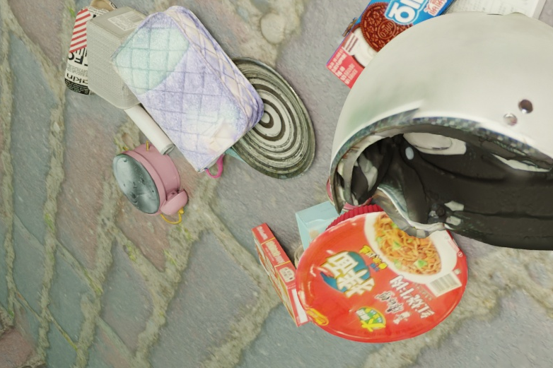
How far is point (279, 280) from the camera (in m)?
0.92
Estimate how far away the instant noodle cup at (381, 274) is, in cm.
75.0
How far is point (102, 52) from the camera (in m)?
0.90
